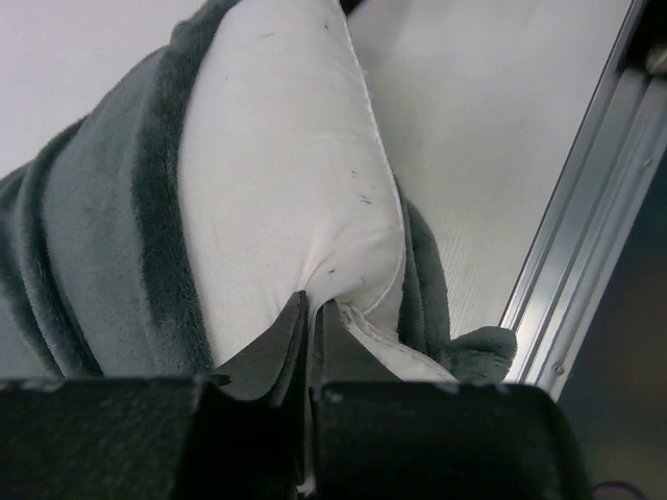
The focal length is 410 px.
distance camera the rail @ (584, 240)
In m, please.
Depth: 0.437 meters.
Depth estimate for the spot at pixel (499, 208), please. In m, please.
Estimated at 0.442 meters.
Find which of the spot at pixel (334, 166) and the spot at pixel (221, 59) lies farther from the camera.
It's the spot at pixel (221, 59).
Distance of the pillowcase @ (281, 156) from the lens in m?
That's 0.185 meters.
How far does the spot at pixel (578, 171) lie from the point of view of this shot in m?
Maybe 0.435 meters.
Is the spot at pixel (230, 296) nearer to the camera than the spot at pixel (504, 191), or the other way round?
The closer one is the spot at pixel (230, 296).
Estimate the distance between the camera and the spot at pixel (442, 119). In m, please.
Around 0.443 meters.
